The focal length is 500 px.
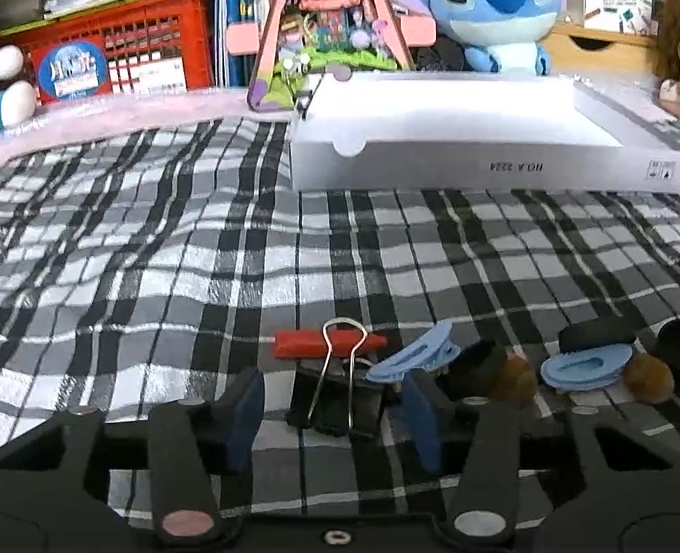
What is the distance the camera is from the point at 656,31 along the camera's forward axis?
0.540m

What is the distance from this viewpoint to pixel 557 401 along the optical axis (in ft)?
0.579

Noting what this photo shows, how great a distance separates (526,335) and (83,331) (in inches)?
7.83

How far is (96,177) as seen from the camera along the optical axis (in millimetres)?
352

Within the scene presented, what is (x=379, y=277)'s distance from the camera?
245 mm

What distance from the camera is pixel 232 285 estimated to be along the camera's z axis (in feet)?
0.792

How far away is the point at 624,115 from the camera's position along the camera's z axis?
39.2 centimetres

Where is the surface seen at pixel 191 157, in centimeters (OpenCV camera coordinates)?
(-11.2, -9.0, 35.9)

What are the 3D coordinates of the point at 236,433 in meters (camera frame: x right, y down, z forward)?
(-0.021, 0.032, 0.096)

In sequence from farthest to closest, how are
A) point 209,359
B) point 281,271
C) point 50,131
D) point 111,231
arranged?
1. point 50,131
2. point 111,231
3. point 281,271
4. point 209,359

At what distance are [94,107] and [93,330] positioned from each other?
42.0 centimetres

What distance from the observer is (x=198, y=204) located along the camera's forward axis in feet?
1.009

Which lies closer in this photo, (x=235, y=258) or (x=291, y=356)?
(x=291, y=356)

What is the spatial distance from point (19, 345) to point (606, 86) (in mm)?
685

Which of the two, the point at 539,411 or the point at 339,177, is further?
the point at 339,177

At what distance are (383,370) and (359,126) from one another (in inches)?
11.22

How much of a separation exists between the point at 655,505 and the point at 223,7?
62.4cm

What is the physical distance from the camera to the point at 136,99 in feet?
1.730

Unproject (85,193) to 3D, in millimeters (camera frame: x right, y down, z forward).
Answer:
(-192, -62, 337)

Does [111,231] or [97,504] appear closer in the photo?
[97,504]

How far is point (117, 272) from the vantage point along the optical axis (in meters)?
0.238

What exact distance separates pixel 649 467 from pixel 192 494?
0.076 metres

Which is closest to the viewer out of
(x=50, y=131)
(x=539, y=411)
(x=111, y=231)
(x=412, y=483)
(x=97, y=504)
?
(x=97, y=504)
